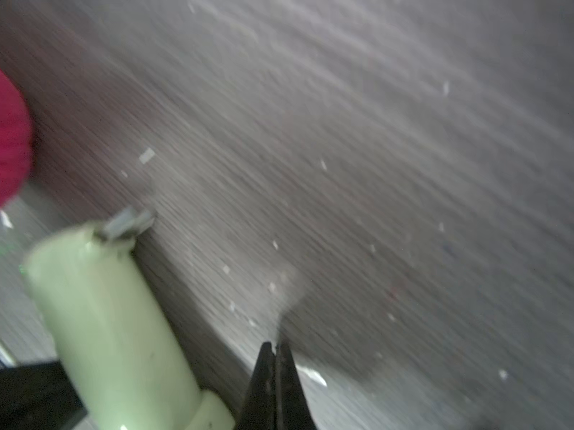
[request] Which is farther out, the point at column 57, row 383 or the point at column 36, row 104?
[reply] point at column 36, row 104
[request] Is the point at column 471, row 61 out past 10 cm from the camera?
[reply] no
[request] Give the depth of the point at column 437, row 143 relative to the camera. [cm] Round it.
[reply] 7
[request] What's the depth of the point at column 203, row 382 in this frame? [cm] Round it.
[reply] 12
